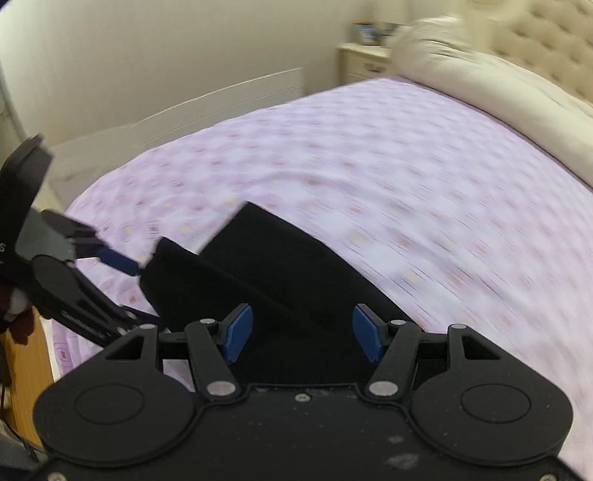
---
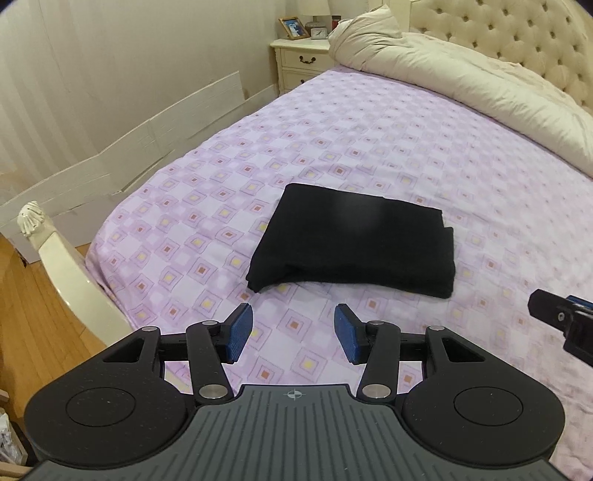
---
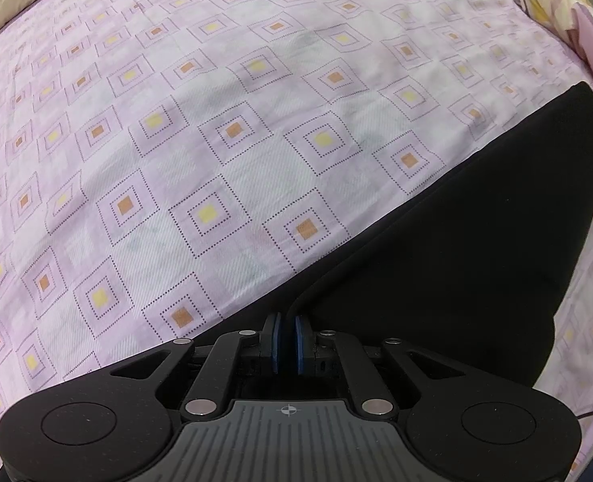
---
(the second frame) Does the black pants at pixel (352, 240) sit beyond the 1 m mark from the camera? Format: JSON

{"answer": false}

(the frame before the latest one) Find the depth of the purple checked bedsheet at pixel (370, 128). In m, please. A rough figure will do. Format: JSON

{"answer_m": 0.68}

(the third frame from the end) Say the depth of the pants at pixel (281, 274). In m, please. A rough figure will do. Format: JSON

{"answer_m": 0.26}

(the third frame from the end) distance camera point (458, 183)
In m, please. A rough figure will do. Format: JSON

{"answer_m": 0.34}

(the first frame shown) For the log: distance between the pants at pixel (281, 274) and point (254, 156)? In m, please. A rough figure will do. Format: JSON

{"answer_m": 0.22}

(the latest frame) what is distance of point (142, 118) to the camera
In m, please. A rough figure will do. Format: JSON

{"answer_m": 0.22}

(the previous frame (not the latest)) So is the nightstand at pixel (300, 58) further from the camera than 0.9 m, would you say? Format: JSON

{"answer": true}

